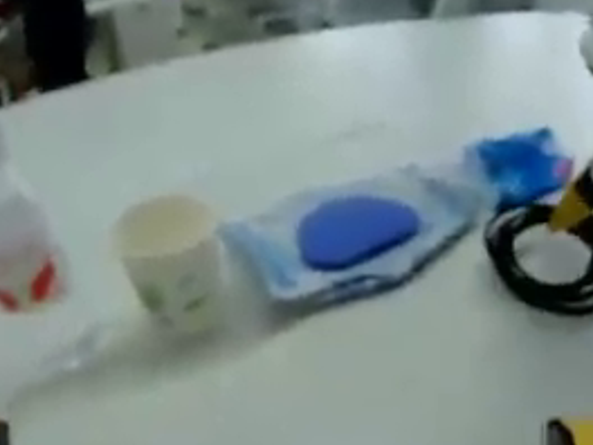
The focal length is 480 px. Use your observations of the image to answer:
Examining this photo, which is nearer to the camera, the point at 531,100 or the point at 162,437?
the point at 162,437

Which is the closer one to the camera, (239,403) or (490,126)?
(239,403)

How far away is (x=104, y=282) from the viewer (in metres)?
0.364

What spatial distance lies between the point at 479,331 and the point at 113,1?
10.447ft

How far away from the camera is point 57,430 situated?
0.243 meters

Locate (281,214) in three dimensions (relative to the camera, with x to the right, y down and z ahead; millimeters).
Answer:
(-13, -7, 415)

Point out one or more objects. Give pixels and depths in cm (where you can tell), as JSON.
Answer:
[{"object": "red label", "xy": [25, 286], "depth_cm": 23.9}, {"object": "coiled black cable", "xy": [555, 261]}, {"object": "blue wipes pack", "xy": [517, 165], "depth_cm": 45.7}, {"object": "paper cup", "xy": [174, 259], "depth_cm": 26.5}]

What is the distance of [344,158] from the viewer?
52.4 centimetres

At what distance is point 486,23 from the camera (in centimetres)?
128.4

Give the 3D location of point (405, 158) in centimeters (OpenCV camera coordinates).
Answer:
(12.1, -7.1, 51.8)

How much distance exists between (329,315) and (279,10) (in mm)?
2891

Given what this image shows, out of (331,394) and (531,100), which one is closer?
(331,394)

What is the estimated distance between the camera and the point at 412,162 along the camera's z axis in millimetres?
509

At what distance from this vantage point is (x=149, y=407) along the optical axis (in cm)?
26.0

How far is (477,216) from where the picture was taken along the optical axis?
403mm

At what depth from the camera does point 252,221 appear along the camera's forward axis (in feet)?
1.320

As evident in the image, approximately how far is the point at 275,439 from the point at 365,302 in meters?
0.123

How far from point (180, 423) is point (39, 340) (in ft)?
0.456
